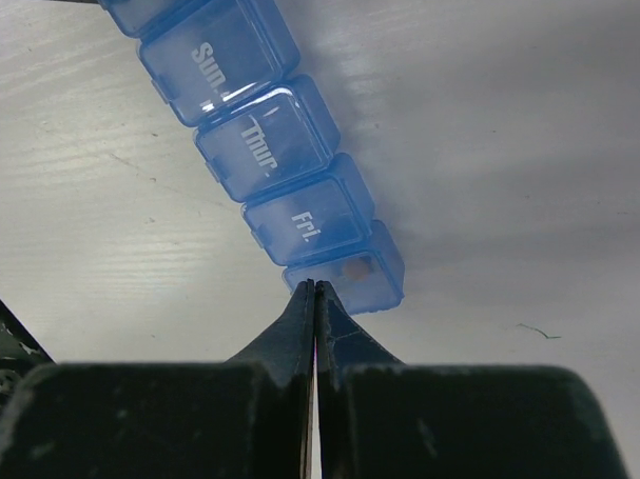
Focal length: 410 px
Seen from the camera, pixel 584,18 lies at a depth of 10.6 centimeters.
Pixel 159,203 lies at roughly 18.2 centimeters from the camera.
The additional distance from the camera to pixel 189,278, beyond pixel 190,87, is 8.2 centimeters.
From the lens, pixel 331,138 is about 13.2 centimeters away.
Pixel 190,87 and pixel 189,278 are 10.8 centimeters apart.
